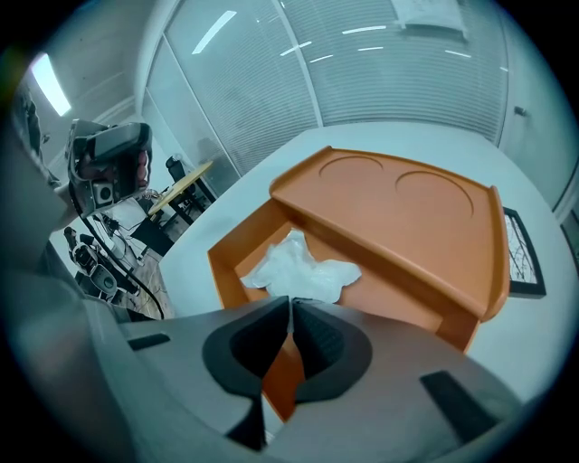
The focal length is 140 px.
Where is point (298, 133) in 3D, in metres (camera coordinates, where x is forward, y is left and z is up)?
(0.833, -0.064, 0.666)

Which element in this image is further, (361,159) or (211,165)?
(211,165)

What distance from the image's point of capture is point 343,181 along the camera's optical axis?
153 millimetres

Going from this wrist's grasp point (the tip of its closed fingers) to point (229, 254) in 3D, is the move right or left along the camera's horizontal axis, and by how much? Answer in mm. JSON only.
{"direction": "left", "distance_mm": 80}

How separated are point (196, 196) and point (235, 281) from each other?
3371mm

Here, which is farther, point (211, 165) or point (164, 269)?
point (211, 165)

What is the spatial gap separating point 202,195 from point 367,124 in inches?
129.84

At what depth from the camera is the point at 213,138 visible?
48.65 inches

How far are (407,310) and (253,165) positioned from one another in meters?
1.491

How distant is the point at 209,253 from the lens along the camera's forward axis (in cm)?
16.2

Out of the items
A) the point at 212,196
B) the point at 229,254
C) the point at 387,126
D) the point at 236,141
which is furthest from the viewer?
the point at 212,196

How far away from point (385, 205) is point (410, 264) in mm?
59

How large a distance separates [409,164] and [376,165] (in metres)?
0.043

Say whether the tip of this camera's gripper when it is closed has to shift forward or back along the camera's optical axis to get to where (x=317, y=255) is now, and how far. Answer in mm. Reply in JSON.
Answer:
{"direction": "forward", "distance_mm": 64}

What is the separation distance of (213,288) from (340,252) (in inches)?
7.79

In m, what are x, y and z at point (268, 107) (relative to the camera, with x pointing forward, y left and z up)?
(0.760, 0.150, 0.854)

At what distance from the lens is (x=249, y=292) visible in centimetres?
16.4

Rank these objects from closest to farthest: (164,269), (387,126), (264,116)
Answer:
1. (164,269)
2. (387,126)
3. (264,116)

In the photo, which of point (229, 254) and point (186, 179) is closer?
point (229, 254)

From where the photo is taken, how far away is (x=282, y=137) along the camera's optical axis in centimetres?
91.2

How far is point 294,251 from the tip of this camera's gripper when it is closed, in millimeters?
63

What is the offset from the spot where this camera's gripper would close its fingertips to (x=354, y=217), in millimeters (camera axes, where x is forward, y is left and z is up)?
(9, -65, 64)

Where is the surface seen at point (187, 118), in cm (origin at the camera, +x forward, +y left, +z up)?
(111.2, 120.0, 131.3)

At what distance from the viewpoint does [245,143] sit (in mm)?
1115

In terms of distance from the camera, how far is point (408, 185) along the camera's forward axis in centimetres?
11.2

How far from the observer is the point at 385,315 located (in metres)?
0.102

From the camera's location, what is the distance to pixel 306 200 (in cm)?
15.3
